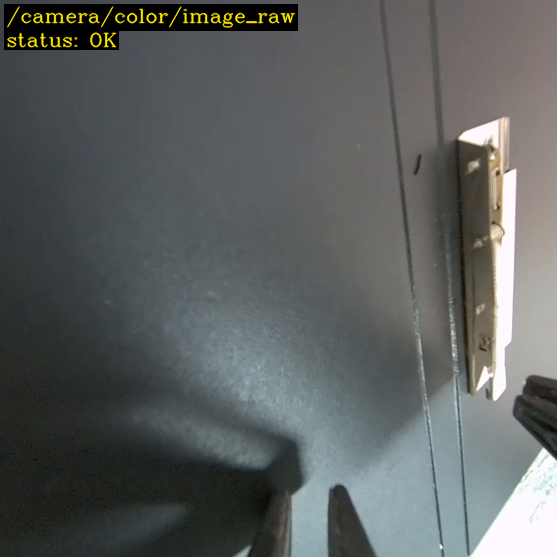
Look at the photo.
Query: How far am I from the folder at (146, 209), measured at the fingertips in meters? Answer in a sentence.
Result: Distance is 0.081 m.
